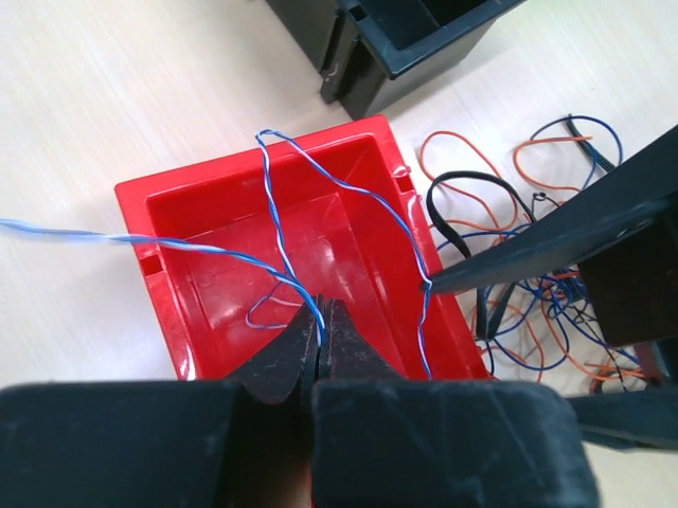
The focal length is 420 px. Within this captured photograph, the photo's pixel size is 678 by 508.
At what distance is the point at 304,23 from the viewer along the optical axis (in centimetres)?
24.1

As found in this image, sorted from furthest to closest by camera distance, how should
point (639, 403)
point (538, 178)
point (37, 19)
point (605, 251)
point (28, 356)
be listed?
point (538, 178)
point (37, 19)
point (28, 356)
point (605, 251)
point (639, 403)

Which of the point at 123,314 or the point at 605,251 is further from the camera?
the point at 123,314

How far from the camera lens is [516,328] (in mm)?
272

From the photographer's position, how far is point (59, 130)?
22.9 cm

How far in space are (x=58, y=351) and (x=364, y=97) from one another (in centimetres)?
21.6

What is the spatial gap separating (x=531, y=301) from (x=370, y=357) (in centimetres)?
22.2

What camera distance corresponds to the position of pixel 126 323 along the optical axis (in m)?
0.221

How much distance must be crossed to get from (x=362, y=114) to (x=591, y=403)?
198 mm

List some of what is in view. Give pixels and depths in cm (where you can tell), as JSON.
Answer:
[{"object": "cables", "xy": [530, 307]}, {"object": "red bin", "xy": [244, 164], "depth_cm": 17.1}, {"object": "thin blue-and-white twisted cable", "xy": [271, 201]}]

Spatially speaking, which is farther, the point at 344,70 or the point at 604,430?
the point at 344,70

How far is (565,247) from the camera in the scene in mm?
145

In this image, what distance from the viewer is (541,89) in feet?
1.012

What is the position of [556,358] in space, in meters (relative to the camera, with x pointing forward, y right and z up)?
(0.275, 0.144, -0.066)

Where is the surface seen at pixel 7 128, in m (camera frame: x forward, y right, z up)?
(0.223, -0.182, 0.072)

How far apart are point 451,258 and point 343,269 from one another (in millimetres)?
73

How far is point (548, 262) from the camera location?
16.2cm

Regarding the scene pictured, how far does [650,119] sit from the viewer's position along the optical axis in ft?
1.076
